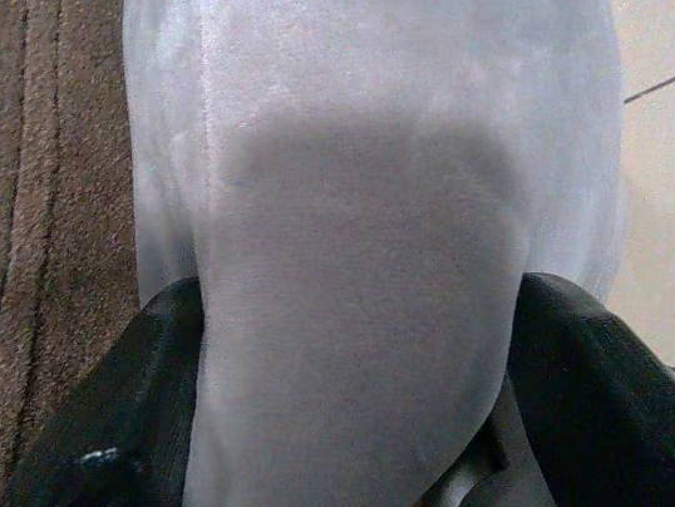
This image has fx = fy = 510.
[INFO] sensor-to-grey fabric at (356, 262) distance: 75 millimeters
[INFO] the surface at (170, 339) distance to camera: 71 millimeters
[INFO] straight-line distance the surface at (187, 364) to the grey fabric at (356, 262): 28 millimeters
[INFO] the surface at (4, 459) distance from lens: 82 millimeters
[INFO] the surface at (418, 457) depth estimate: 80 millimeters
